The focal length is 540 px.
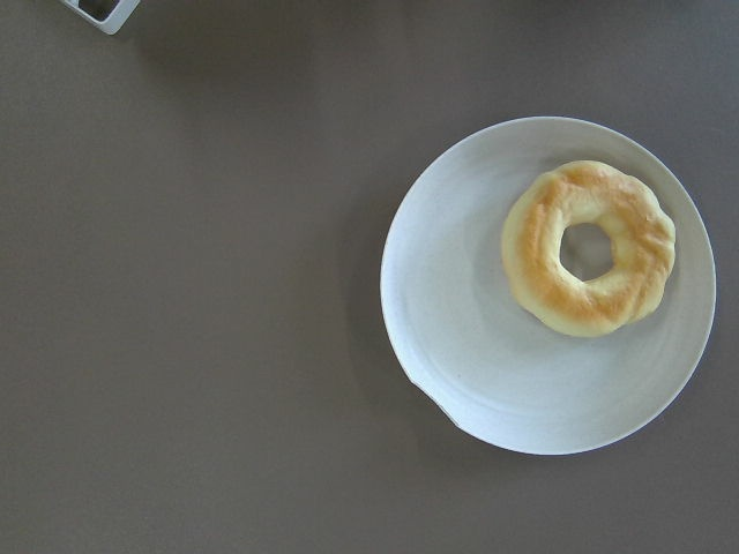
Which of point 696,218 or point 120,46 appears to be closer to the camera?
point 696,218

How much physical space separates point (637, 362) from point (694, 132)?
0.156 meters

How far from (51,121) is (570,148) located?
33.0 centimetres

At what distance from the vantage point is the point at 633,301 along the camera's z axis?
0.317 m

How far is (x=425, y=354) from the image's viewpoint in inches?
13.17

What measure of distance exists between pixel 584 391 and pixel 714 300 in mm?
94

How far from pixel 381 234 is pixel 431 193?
0.135ft

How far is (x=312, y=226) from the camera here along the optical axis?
342mm

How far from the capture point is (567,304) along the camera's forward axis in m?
0.312

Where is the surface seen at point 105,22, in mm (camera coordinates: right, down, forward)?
(-167, -163, 338)

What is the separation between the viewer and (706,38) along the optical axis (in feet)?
1.159

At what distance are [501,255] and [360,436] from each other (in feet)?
0.466

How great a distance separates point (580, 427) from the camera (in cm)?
32.7

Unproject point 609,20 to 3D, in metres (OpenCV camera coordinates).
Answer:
(0.158, -0.172, 0.353)

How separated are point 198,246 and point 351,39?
166mm

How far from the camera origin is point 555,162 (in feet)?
1.123

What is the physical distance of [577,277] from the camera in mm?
340

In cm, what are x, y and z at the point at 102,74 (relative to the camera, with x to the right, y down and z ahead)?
(-17.2, -13.2, 34.4)

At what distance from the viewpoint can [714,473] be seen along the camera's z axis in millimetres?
339
